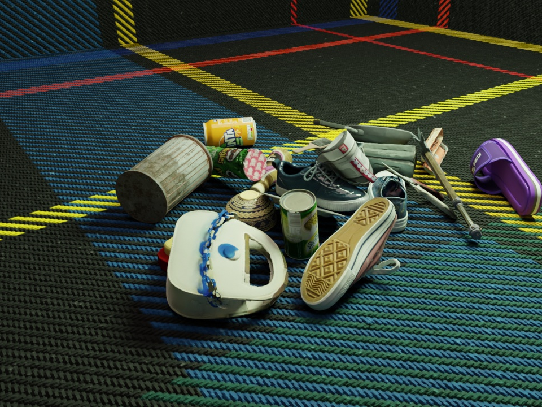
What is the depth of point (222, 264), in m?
0.811
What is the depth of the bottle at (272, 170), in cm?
123.6
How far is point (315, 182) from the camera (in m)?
1.114
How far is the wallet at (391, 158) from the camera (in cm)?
124.9
